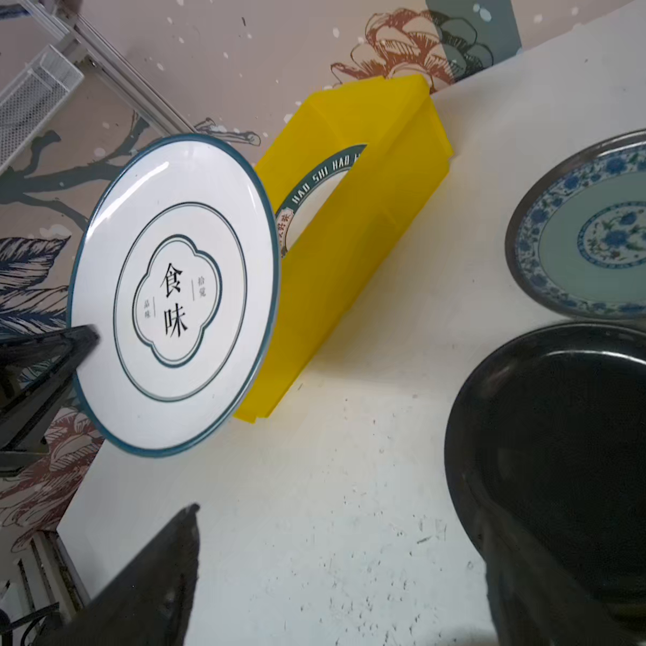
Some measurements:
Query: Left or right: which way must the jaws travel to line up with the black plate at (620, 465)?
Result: right
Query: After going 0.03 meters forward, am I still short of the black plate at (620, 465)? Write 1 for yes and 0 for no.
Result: 1
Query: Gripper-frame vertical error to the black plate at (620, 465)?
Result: 0.065 meters down
